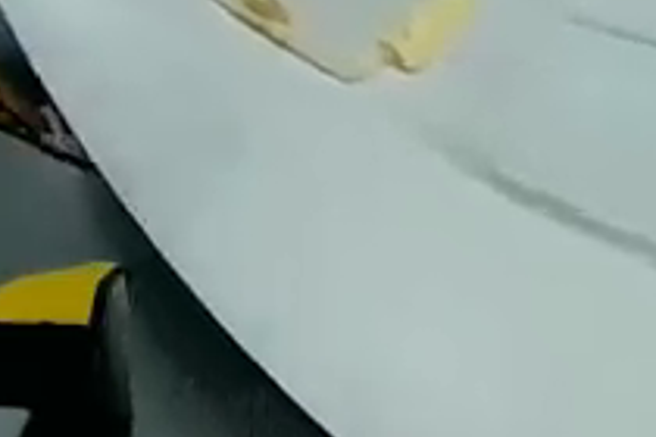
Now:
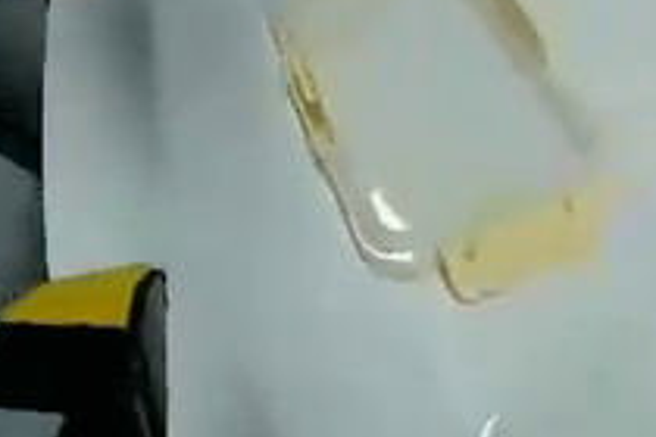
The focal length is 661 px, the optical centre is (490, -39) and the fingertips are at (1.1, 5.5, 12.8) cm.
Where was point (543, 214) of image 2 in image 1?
[439, 0]
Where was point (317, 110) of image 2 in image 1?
[271, 7]
